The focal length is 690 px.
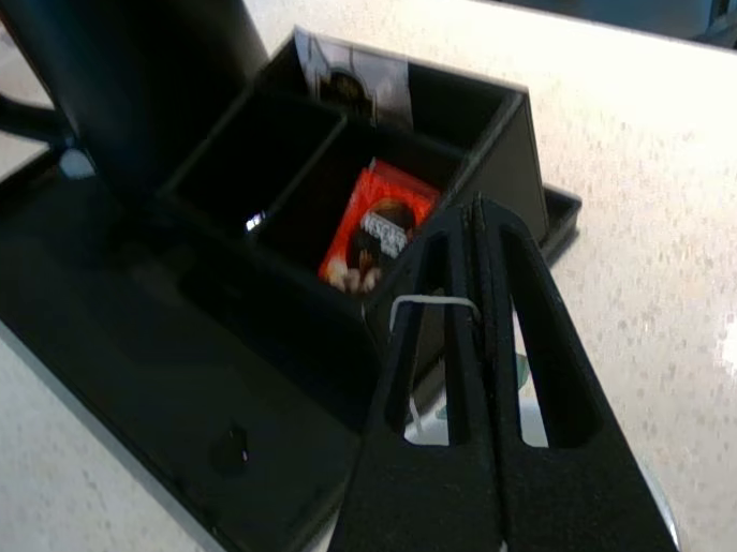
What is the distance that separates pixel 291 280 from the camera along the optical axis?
30.0 centimetres

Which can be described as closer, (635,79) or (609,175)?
(609,175)

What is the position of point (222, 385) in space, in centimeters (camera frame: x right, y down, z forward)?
(-7.4, 5.6, 36.3)

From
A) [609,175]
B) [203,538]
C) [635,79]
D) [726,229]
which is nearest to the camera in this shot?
[203,538]

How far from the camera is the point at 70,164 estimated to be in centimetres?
49.4

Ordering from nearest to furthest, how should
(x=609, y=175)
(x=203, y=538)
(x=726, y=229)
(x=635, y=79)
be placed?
(x=203, y=538) < (x=726, y=229) < (x=609, y=175) < (x=635, y=79)

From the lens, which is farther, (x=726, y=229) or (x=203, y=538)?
(x=726, y=229)

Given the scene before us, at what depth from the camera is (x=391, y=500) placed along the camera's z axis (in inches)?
2.92

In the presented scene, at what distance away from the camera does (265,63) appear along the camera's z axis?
1.293ft

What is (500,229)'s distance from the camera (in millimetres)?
114

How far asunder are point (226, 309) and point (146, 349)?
4.9cm

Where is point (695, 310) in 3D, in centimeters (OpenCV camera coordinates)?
(15.9, 1.7, 32.4)

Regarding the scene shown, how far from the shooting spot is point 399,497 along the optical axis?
74mm

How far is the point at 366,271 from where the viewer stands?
32.6 cm

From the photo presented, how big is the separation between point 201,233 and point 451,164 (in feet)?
0.43

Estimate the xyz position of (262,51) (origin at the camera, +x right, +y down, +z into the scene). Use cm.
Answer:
(-6.5, -13.8, 42.4)

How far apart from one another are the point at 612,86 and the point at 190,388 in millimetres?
319

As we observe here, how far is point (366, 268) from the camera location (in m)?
0.33

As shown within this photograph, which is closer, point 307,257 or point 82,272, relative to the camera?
point 307,257

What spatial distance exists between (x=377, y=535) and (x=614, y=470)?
0.03 m

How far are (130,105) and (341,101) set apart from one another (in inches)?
4.65

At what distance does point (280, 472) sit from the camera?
0.32 metres

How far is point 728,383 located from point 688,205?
110 mm
